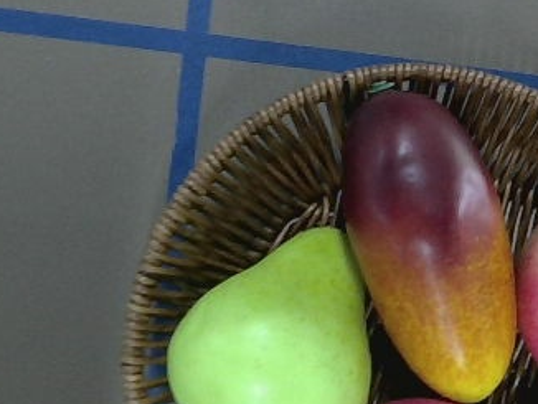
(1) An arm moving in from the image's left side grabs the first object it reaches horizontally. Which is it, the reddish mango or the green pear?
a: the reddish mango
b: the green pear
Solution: b
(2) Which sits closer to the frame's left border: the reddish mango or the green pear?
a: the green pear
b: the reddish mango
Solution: a
